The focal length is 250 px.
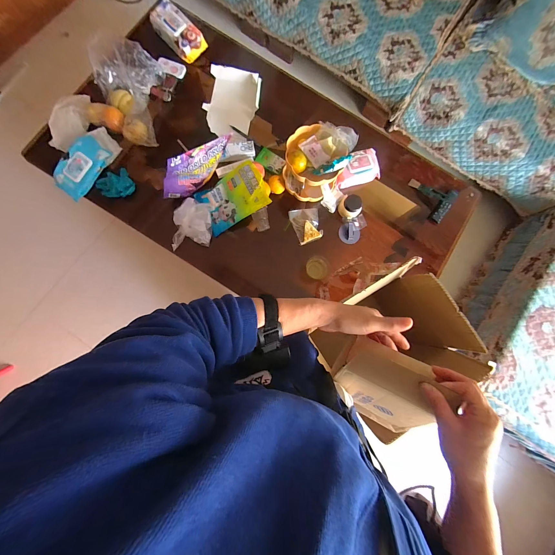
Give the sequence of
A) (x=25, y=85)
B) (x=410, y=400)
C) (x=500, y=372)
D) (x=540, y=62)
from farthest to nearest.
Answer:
(x=25, y=85) > (x=540, y=62) > (x=500, y=372) > (x=410, y=400)

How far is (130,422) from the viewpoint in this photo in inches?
5.00

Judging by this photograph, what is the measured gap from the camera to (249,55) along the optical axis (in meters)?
1.092

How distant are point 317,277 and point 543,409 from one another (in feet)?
3.716

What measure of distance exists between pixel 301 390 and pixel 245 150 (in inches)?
36.82

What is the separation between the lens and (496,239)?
1.544 metres

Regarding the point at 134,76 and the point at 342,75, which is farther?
the point at 342,75

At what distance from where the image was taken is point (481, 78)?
1251mm

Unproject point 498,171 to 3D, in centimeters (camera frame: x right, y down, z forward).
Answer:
(120.0, -57.7, 134.9)

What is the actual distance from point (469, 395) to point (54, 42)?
2701mm

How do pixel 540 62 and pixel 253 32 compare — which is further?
pixel 253 32

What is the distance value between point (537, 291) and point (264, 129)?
1441 mm

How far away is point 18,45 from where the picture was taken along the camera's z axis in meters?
1.490

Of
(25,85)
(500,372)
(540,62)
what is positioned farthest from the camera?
(25,85)

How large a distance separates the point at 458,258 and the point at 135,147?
2.079 metres

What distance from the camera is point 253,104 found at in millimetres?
1043

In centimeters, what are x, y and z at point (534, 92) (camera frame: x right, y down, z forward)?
(127.8, -92.2, 123.6)

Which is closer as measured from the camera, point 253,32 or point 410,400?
point 410,400

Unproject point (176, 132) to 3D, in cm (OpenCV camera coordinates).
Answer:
(-56.7, -81.4, 139.2)

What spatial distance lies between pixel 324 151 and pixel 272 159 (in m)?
0.236

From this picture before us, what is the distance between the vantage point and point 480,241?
1.585 meters

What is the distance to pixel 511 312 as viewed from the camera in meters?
1.153

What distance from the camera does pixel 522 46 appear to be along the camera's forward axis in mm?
1203
